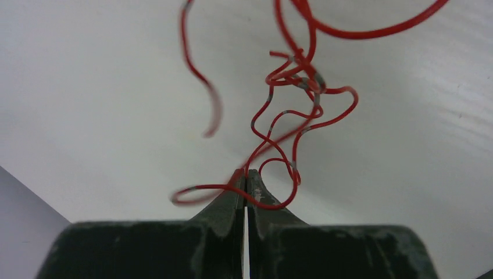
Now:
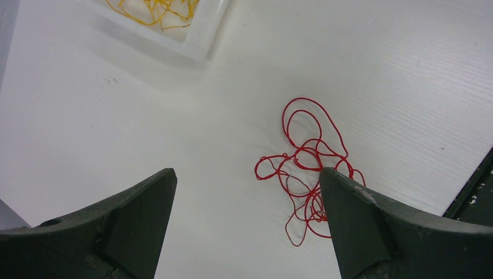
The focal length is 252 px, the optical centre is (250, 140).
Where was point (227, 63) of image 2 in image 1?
out of view
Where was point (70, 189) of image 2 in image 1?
[17, 131]
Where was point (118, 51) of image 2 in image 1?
out of view
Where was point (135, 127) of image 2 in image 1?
[35, 37]
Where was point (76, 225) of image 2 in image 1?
on the gripper
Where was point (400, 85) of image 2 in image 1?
out of view
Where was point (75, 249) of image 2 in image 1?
on the gripper
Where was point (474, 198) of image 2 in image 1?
out of view
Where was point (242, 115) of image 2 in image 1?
out of view
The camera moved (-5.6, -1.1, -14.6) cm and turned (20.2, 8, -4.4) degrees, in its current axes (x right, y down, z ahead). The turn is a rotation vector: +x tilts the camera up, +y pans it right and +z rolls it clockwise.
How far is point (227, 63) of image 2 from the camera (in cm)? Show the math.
Same point in image 1: out of view, so can't triangulate
Estimated depth ≈ 31.3 cm
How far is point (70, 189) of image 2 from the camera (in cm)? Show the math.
Same point in image 1: (17, 131)
Lens distortion: small
Corrected for the turn = (17, 131) rotated by (-20.2, -8, 4.4) degrees = (-73, 205)
Parallax in x = -73 - 70 = -143 px
Pixels from centre = -73 - 250 = -323 px
Depth = (focal length × move right - pixels from centre × move ahead) / parallax = (252 × (-5.6) - (-323) × (-14.6)) / (-143) = (-1411.2 - 4715.8) / (-143) = -6127 / (-143) = 42.8 cm
